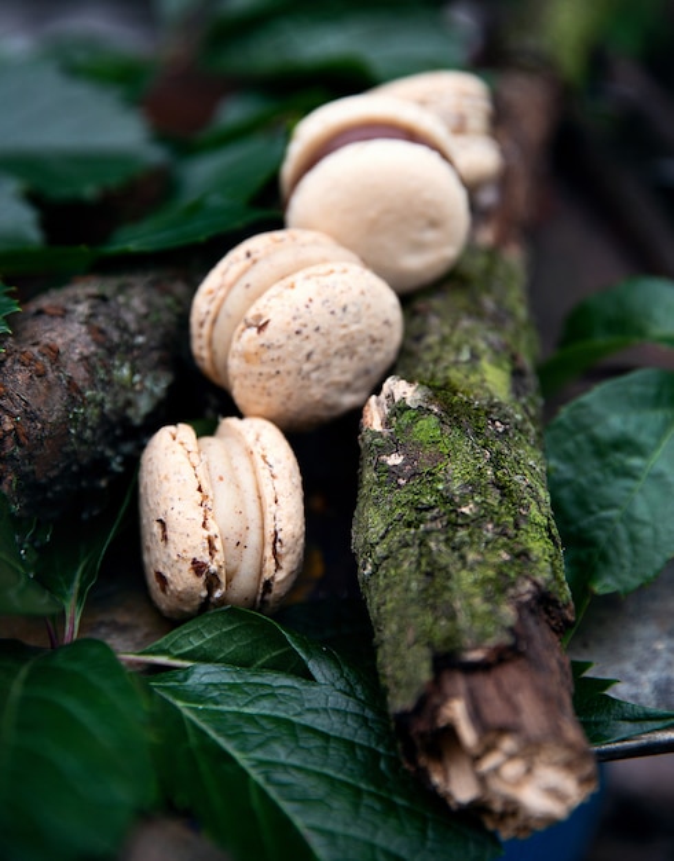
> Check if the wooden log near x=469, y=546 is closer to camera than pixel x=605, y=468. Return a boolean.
true
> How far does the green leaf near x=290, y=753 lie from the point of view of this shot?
~10.2 inches
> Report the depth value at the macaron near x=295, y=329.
~12.0 inches
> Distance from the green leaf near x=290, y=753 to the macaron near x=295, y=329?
~3.9 inches
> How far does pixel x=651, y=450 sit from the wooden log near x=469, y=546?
~3.0 inches
